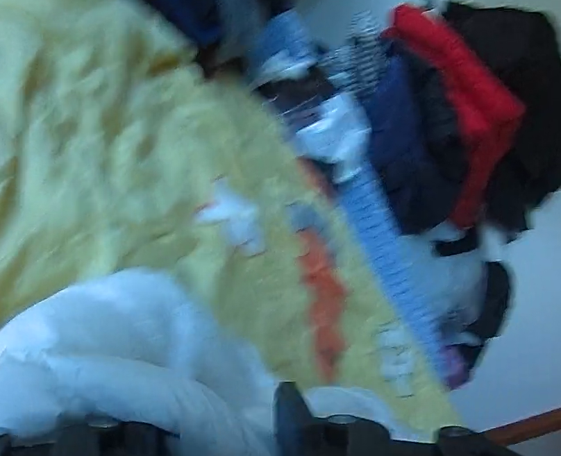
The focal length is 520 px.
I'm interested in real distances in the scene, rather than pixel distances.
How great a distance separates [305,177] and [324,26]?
75.87 inches

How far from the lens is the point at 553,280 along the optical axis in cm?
194.4

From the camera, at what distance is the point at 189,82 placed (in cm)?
40.3

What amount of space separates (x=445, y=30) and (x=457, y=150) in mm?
425

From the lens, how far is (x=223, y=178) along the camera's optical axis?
384mm

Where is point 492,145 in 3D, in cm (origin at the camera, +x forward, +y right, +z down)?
(144.4, 63.3, -25.2)

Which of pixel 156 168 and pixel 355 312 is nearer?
pixel 156 168

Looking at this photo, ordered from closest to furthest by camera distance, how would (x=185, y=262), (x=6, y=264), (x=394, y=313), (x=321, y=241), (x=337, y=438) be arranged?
(x=337, y=438), (x=6, y=264), (x=185, y=262), (x=321, y=241), (x=394, y=313)

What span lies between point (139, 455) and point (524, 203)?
1873 mm

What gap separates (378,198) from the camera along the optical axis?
0.787 meters

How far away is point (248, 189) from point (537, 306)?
1946 mm

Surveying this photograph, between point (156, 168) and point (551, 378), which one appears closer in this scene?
point (156, 168)

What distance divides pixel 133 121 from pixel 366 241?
519 mm

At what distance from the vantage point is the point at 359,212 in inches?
30.41

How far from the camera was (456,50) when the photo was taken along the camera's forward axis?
4.870 ft

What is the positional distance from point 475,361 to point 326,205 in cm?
161.8

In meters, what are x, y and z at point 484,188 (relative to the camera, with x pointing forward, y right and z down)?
(1.583, 0.660, -0.135)

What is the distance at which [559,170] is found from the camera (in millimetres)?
1666

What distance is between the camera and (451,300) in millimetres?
1694

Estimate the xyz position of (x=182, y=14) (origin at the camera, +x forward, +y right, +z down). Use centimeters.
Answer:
(38.4, -7.4, -17.2)

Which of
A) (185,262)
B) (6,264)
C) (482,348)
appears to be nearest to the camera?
(6,264)

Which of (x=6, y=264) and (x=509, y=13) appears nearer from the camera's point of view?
(x=6, y=264)

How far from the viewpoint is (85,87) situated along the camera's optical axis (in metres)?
0.271
